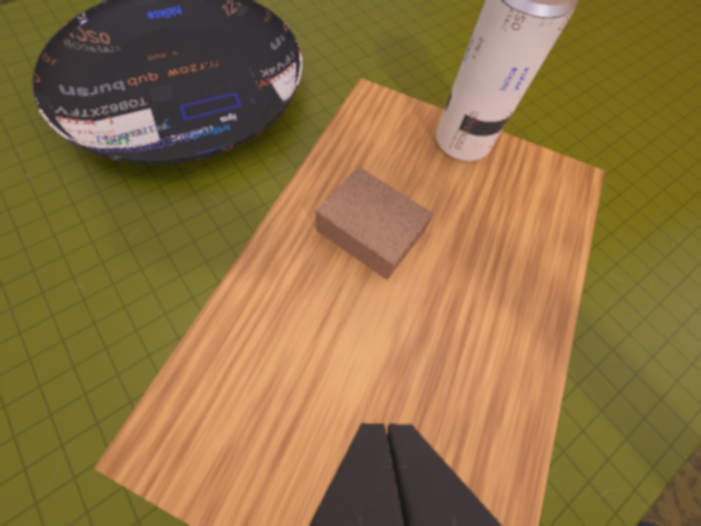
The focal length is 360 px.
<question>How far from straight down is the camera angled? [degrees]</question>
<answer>around 25 degrees</answer>
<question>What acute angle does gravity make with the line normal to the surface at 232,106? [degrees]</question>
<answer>around 0 degrees</answer>
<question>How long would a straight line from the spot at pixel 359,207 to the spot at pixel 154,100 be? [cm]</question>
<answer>around 23.1 centimeters</answer>
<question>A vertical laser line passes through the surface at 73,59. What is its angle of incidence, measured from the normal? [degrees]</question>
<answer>around 31 degrees</answer>
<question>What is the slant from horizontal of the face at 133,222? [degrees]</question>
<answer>around 0 degrees</answer>
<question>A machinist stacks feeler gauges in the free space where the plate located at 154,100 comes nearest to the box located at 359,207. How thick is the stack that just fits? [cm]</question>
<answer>around 8.8 centimeters</answer>
